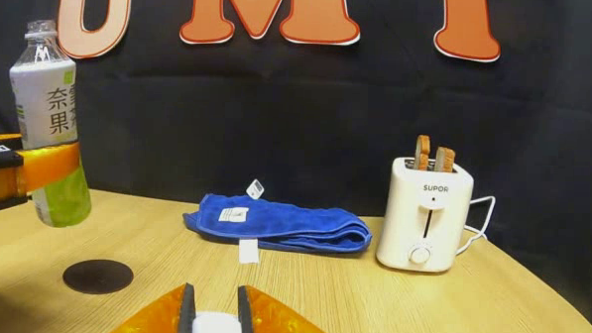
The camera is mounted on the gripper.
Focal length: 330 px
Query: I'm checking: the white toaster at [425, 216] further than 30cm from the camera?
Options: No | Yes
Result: Yes
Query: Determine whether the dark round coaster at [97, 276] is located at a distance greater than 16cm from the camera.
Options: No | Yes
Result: Yes
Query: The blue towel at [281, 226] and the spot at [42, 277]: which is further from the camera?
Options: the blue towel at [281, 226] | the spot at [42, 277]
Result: the blue towel at [281, 226]
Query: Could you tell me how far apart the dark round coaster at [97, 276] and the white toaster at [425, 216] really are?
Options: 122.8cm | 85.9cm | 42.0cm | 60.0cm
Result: 42.0cm
